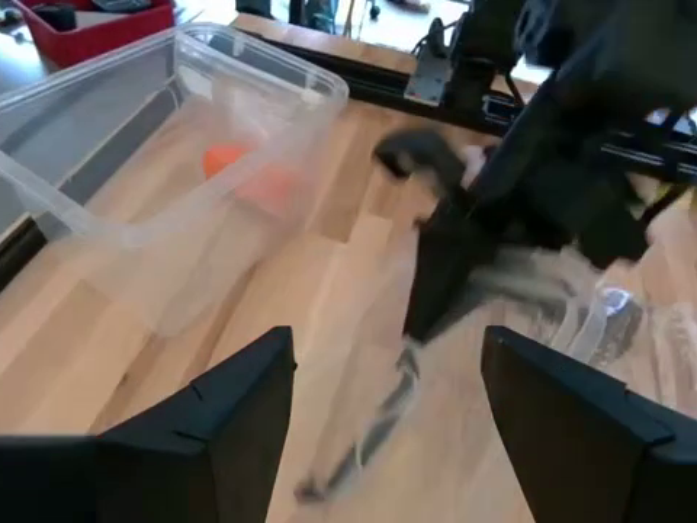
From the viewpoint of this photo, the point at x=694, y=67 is 22.0 cm away.
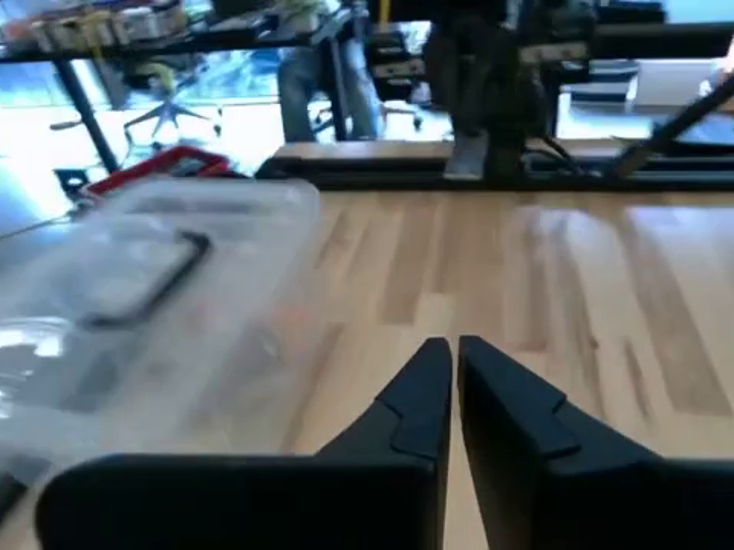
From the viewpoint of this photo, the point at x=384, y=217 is 68.0 cm away.
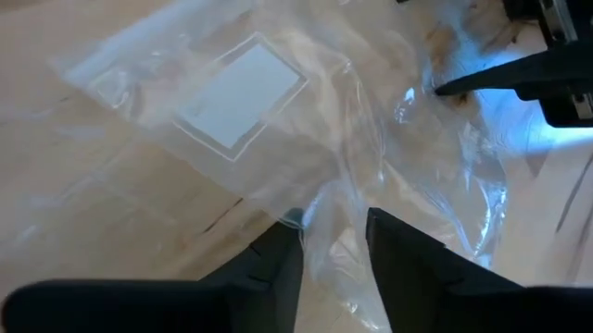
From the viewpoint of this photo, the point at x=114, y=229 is 9.1 cm away.
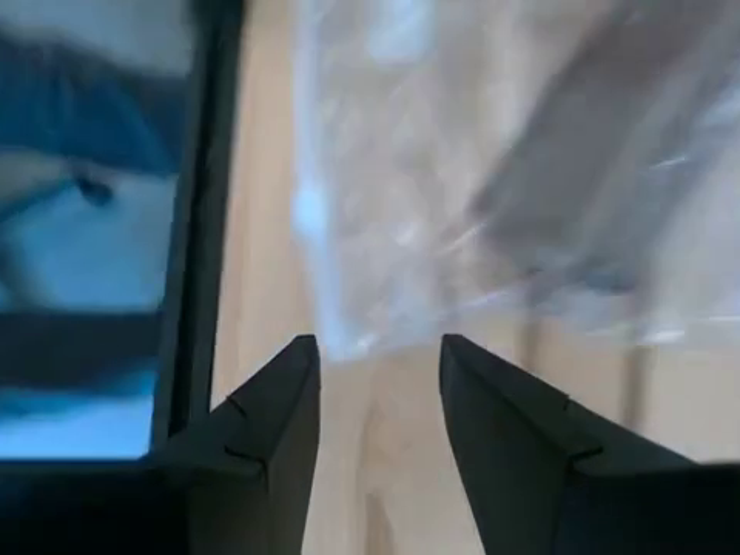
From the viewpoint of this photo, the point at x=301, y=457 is 7.6 cm away.
